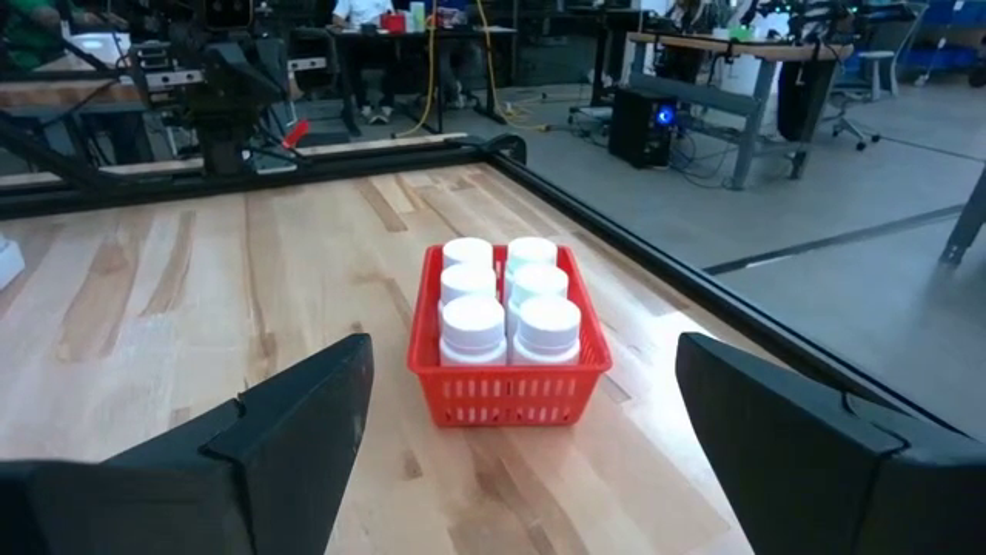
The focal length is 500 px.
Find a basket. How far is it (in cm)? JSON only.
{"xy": [478, 395], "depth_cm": 29.0}
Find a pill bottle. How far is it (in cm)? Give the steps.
Position in the image: (467, 248)
Edge pixels: (442, 252), (492, 252)
Size in pixels = 492 - 442 = 50 px
True size ≈ 3.5 cm
Depth = focal length · true size / size in pixels = 500 · 3.5 / 50 = 35.0 cm
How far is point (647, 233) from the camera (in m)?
2.612
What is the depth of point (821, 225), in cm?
271.4
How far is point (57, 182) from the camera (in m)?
0.623
